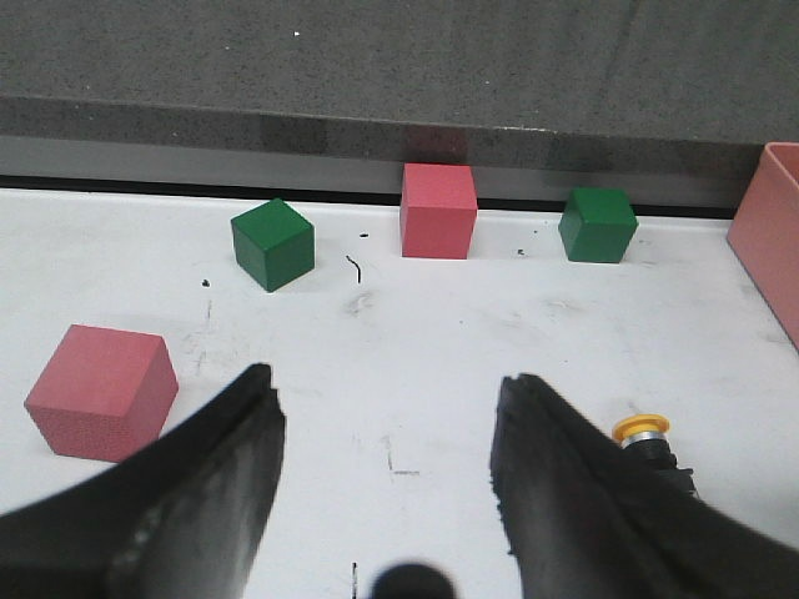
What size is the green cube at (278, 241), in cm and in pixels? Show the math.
Actual size ≈ 7.0 cm
Endpoints: (239, 261), (312, 225)
Apparent size = √((312 − 239)² + (261 − 225)²) = 81 px
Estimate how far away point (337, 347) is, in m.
0.469
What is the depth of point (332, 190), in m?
0.589
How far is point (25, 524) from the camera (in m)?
0.064
